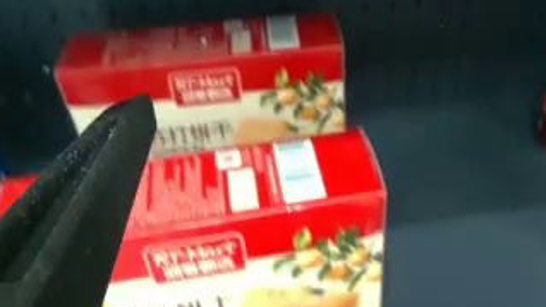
**Question:** Give me the range from the camera to the point at 67,242. In cm, please.
**Answer:** 8.9 centimetres

**Question:** Please tell me the depth of the point at 443,21 as seen from the camera. In cm, please.
**Answer:** 53.7 centimetres

**Question:** Find the depth of the point at 84,43. In cm, please.
**Answer:** 43.6 centimetres

**Question:** What is the depth value of the point at 368,239 in cm?
**Answer:** 30.5 centimetres

